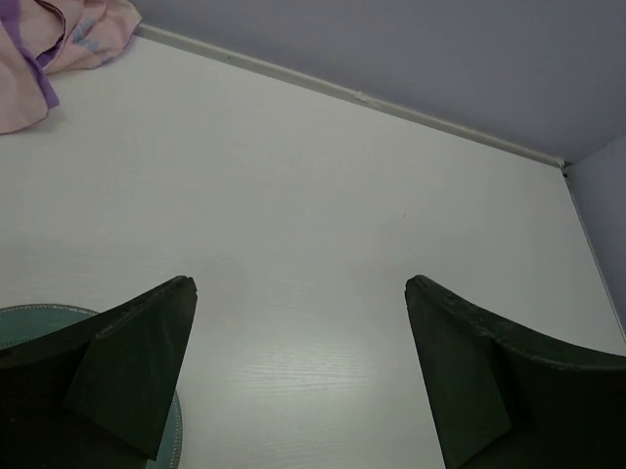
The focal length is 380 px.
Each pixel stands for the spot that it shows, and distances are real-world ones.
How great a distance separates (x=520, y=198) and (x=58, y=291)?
0.722 meters

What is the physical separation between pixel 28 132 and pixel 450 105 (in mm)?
615

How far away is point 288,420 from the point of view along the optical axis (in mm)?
371

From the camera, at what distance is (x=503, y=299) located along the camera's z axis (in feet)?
1.870

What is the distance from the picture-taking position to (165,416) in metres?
0.122

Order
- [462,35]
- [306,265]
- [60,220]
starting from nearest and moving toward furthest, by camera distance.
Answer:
[60,220] → [306,265] → [462,35]

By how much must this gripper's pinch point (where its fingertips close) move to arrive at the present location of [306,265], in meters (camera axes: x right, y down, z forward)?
(-0.005, 0.013, 0.296)

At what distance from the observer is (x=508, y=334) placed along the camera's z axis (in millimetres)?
86

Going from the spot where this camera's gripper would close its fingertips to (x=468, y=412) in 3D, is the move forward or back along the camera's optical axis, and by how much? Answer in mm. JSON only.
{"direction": "back", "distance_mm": 56}

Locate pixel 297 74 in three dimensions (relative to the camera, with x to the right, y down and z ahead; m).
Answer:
(-0.028, -0.254, 0.585)

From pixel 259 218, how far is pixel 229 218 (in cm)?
3.5

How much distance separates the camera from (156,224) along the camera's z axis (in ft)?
1.283

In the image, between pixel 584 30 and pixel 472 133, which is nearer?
pixel 584 30

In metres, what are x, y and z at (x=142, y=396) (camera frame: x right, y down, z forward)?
(-0.048, 0.043, 0.105)

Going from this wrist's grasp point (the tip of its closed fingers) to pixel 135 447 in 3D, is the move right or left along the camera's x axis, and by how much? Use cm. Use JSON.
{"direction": "left", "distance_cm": 4.2}

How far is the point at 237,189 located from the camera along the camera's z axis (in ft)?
1.471

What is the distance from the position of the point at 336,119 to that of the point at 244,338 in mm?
354

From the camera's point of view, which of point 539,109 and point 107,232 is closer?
point 107,232

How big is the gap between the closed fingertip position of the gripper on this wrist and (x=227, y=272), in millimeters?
267

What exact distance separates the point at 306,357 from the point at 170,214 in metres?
0.207

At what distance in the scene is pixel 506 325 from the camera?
9.3 cm

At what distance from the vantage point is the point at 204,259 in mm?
397

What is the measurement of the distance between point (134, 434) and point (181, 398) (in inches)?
10.47

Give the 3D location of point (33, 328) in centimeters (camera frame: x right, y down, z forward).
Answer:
(-22.5, 7.1, 30.2)

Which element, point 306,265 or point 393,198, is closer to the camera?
point 306,265

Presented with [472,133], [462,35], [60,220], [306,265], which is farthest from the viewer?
[472,133]

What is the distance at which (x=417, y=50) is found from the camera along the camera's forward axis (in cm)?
56.4
